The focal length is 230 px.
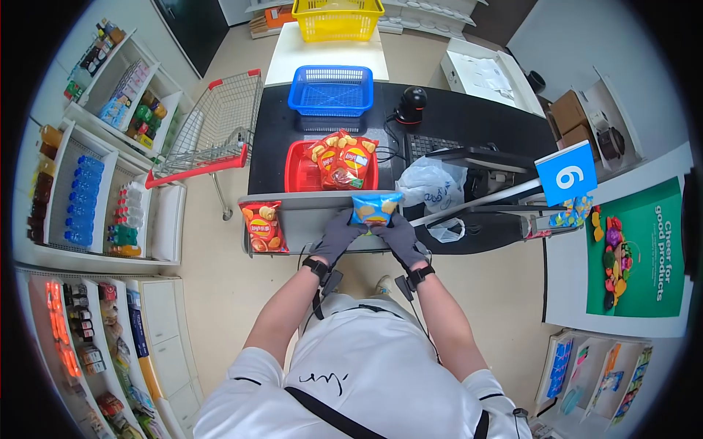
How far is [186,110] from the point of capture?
1.387m

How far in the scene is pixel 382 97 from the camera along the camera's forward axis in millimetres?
833

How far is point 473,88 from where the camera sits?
1049 mm

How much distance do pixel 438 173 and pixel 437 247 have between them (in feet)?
0.884

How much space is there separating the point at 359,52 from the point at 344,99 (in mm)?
330

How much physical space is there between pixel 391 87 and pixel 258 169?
0.657 meters

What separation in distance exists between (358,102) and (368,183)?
0.345m

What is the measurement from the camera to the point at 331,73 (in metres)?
0.782

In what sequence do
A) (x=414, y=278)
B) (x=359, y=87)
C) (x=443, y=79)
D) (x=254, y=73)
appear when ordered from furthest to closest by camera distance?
(x=443, y=79)
(x=254, y=73)
(x=359, y=87)
(x=414, y=278)

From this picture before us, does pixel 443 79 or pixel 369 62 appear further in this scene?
pixel 443 79

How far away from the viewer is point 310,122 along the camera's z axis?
785 millimetres

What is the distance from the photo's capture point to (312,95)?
2.589 ft

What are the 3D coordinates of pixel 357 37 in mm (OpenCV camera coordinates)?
(2, -927, 831)

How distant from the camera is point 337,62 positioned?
32.04 inches

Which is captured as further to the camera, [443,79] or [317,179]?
[443,79]

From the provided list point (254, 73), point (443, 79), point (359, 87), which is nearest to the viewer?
point (359, 87)

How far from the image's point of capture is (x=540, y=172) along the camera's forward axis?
38.1 cm

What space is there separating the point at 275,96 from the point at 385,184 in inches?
23.20

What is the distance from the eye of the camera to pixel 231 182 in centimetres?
141.8

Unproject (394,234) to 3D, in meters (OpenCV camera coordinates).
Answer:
(0.099, 0.028, 0.585)

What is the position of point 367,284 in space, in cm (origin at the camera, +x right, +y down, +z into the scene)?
(6.9, 40.5, 147.3)

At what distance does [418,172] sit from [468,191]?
0.736 ft
